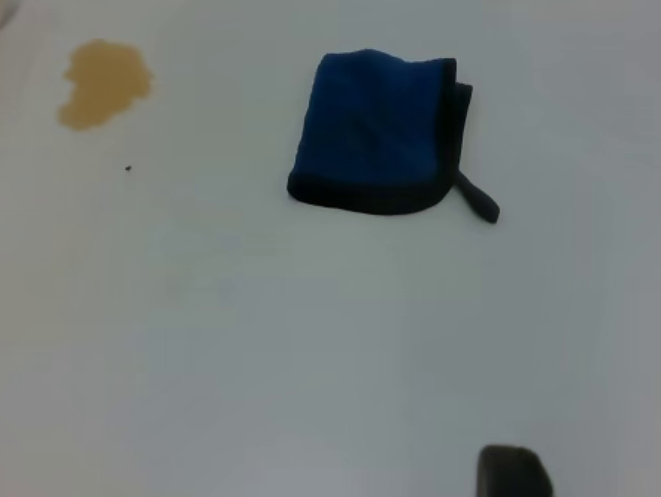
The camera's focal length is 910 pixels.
the rag at (375, 133) z distance from camera:
58.6 centimeters
range the stain at (105, 84) to the rag at (375, 133):
19.7 centimeters
camera depth of the stain at (105, 84):
63.8 centimeters
sensor-to-surface at (311, 348) distance:
52.4 centimeters
